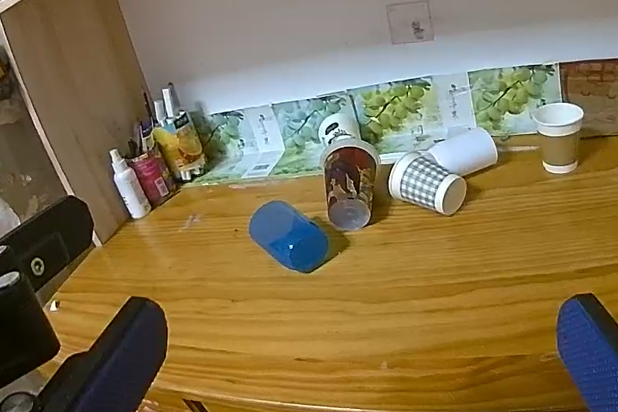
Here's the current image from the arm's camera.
If the image were flipped top-to-bottom, would the brown paper cup at [558, 136] lie to the left or right of the grey checked cup at [425, 182]?
right

Splitting the image down the middle, would the left piece hold more or less of the grey checked cup at [425, 182] than the right piece?
less

If a divider were set up midway between the white cup at [467, 151] and the red patterned cup at [349, 185], which compartment would the red patterned cup at [349, 185] end up in, from the camera's view: left or right?
left

Project the centers of the red patterned cup at [349, 185] and the white cup at [467, 151] onto the image's horizontal axis. Which end of the resulting interval, left or right, comes from the red patterned cup at [349, 185]?
left

